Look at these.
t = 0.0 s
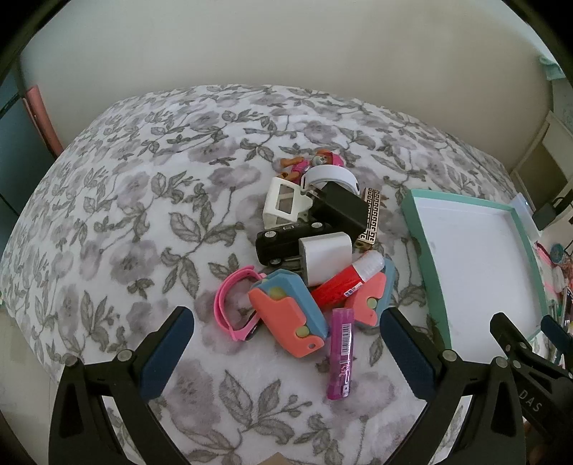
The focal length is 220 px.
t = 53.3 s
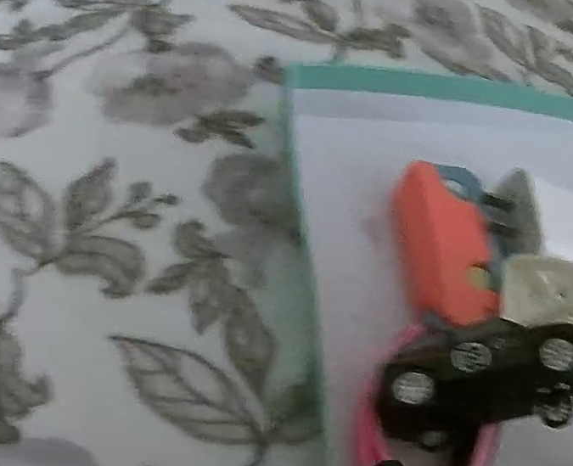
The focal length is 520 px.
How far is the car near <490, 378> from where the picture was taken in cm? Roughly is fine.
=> 14
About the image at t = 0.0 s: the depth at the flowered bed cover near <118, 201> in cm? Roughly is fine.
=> 25
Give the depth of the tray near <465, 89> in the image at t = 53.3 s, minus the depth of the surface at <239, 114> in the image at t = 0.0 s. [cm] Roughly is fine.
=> -12
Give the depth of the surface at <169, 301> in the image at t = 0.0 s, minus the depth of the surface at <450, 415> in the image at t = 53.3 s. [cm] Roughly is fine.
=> 5
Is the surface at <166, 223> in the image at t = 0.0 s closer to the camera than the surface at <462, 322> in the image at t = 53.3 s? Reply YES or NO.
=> NO
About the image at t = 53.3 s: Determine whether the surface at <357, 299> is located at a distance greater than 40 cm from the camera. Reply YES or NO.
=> NO
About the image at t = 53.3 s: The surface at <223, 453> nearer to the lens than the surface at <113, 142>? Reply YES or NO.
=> YES
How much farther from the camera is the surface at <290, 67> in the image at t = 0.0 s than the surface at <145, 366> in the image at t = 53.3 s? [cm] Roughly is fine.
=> 23
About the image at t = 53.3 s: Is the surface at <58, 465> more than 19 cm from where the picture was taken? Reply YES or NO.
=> NO
